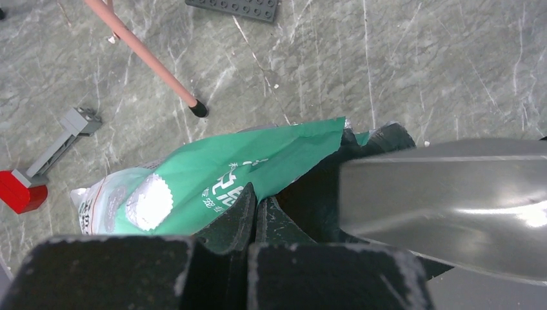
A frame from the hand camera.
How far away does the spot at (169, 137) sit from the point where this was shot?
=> ~16.7 inches.
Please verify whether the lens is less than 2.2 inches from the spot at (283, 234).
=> No.
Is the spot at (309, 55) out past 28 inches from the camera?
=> No.
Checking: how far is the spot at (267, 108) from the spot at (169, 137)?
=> ~6.1 inches.
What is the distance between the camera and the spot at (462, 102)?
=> ~16.4 inches.
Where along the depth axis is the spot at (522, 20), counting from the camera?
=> ~16.1 inches.
